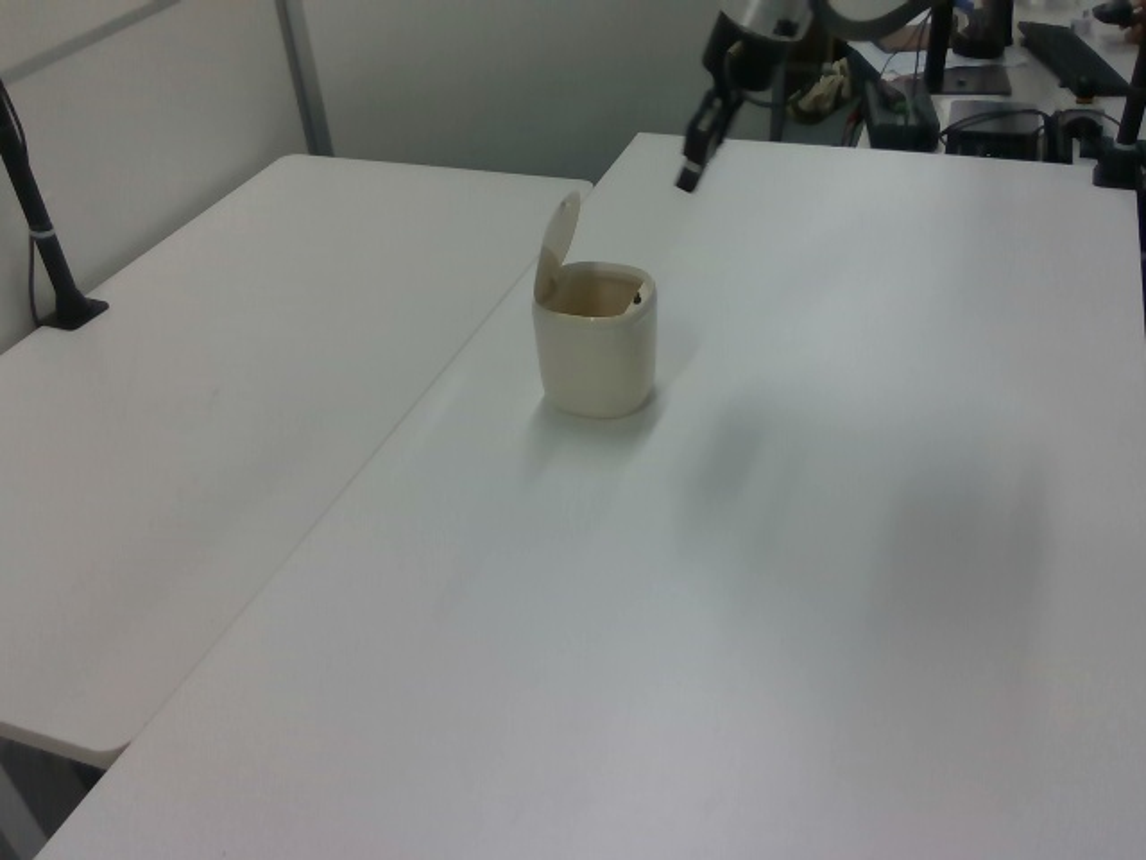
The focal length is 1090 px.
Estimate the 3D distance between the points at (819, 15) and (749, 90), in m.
0.142
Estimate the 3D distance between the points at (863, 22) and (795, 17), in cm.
13.0
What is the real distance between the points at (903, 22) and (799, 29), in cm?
15.0
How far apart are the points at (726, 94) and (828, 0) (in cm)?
17.8
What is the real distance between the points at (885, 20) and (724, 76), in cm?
19.5
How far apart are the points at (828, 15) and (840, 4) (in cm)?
1.8
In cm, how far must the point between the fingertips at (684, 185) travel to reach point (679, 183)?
0.9
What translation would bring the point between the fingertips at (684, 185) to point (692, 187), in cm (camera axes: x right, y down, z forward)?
0.6, 0.4, -0.9
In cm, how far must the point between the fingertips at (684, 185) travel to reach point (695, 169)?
3.2
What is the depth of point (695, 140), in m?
1.054
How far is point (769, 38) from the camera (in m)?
1.002
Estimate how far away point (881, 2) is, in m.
0.845
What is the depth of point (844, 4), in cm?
85.6
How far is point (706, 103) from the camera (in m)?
1.038
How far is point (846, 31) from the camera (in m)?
0.880
